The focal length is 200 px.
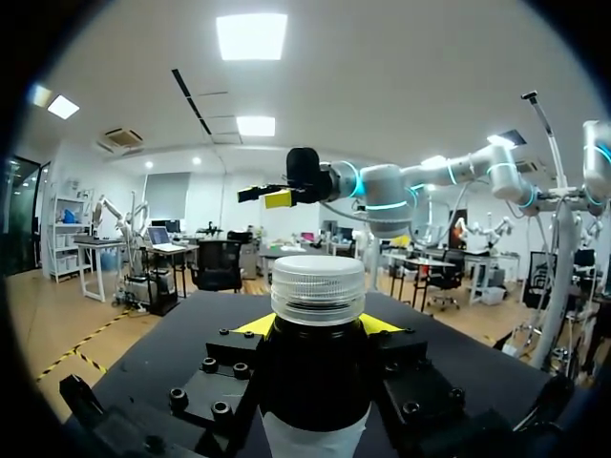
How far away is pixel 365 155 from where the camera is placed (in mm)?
3226

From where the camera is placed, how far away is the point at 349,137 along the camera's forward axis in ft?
8.797

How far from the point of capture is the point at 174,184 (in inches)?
142.32

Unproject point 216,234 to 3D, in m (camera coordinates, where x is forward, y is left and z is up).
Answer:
(3.450, 1.780, 0.040)

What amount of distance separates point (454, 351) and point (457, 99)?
231.4 centimetres

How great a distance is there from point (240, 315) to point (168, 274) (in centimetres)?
232.7

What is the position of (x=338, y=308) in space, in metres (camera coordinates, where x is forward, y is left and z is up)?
(0.082, -0.011, -0.031)

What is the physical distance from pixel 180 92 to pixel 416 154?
11.488ft

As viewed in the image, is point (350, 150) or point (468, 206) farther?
point (468, 206)

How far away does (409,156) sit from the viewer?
9.869ft

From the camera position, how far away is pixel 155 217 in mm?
3509

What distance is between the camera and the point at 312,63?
49.36 inches

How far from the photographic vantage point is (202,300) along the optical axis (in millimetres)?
522

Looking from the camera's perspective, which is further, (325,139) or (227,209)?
(227,209)

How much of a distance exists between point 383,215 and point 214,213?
4069 mm

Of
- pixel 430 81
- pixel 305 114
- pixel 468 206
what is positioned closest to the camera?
pixel 430 81

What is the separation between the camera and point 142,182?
339.0 cm

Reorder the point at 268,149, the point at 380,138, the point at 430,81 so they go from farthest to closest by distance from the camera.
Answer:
the point at 268,149 → the point at 380,138 → the point at 430,81

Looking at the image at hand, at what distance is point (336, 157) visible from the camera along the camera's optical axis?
3.288 meters

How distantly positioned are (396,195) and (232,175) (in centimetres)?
412.1

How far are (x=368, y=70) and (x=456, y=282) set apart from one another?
2845 mm

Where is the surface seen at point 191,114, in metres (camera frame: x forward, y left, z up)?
(1.863, 1.520, 1.527)

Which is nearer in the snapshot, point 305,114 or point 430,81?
point 430,81
